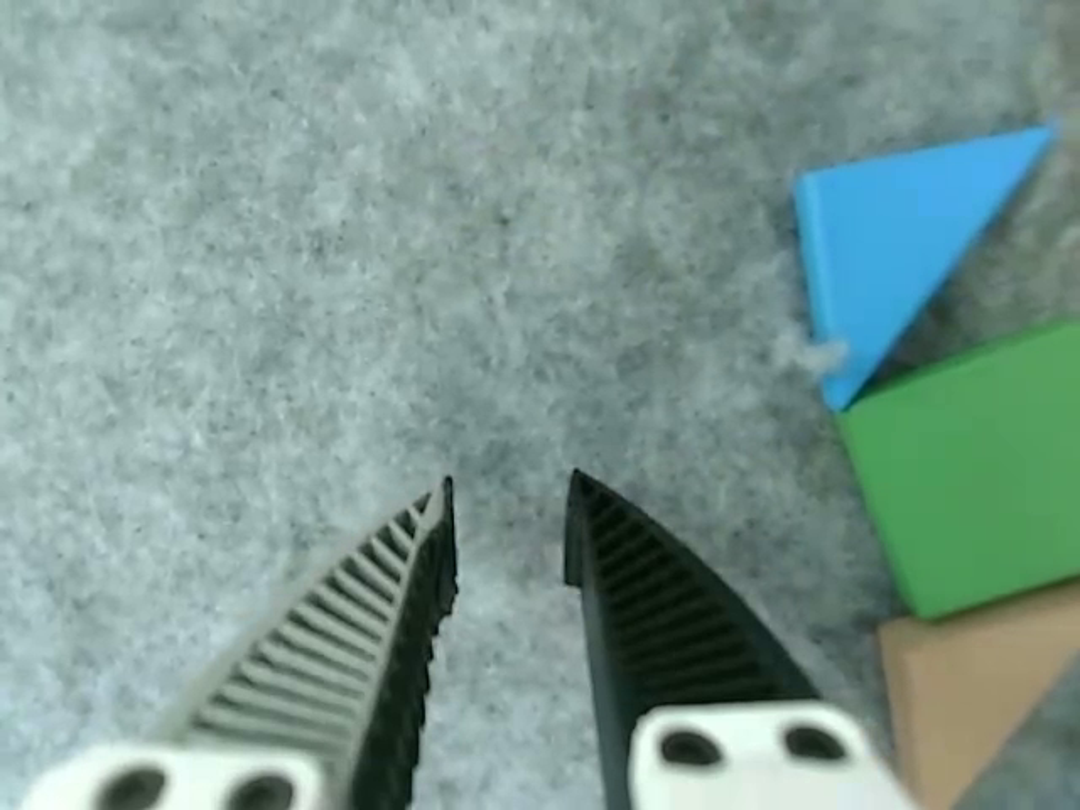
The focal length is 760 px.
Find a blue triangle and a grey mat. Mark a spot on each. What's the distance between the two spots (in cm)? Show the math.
Blue triangle: at (895, 237), depth ≈ 10.6 cm
Grey mat: at (255, 253), depth ≈ 12.4 cm
Difference in the image plane ≈ 9.5 cm
Depth difference = 12.4 − 10.6 = 1.8 cm
Total distance = √(difference in the image plane² + depth difference²) = √(9.5² + 1.8²) = 9.7 cm
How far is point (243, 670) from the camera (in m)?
0.083
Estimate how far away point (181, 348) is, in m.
0.128
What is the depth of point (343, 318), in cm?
12.5
